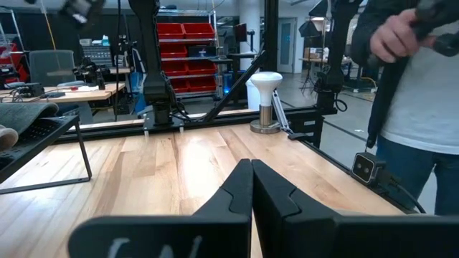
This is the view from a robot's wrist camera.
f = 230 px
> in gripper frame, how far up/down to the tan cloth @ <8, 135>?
Move the gripper 1.3 inches down.
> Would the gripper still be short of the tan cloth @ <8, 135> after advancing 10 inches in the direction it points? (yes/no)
No
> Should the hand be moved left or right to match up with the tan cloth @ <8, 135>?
Easy: left.
